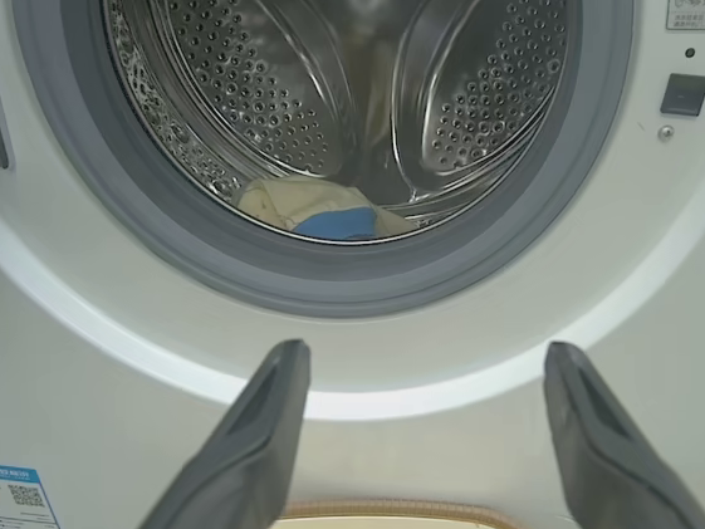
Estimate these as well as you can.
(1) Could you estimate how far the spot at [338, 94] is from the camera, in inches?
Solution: It's about 18.2in away.
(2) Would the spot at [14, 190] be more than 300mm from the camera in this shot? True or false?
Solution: True.
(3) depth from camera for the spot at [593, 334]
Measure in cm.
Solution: Close to 39.6cm.
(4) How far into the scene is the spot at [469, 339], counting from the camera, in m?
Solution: Depth: 0.430m.
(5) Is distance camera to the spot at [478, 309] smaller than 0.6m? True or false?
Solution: True.
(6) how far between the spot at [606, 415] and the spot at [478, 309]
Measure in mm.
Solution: ~341mm
